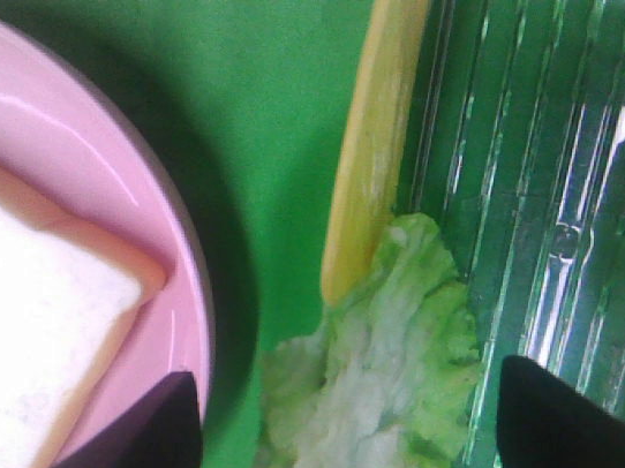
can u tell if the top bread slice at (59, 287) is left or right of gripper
To grasp the top bread slice at (59, 287), the jaws have to slide left.
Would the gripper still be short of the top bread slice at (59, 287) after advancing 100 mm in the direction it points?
no
